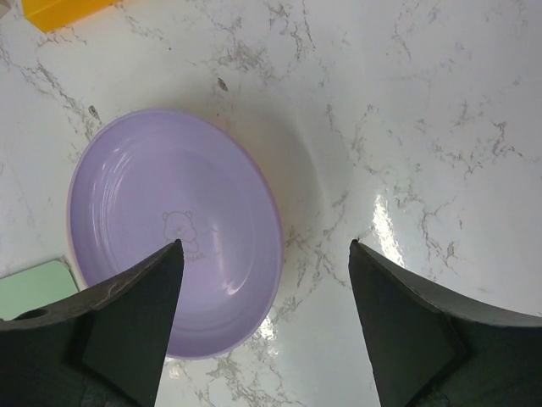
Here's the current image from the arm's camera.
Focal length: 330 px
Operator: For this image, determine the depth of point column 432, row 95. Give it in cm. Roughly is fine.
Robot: 25 centimeters
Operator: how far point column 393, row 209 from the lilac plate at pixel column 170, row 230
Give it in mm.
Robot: 193 millimeters
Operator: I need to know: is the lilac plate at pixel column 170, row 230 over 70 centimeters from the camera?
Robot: Nope
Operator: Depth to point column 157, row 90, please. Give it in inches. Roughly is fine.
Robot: 11 inches
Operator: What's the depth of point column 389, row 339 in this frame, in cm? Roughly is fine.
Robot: 10 centimeters
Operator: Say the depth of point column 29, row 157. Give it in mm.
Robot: 328 millimeters
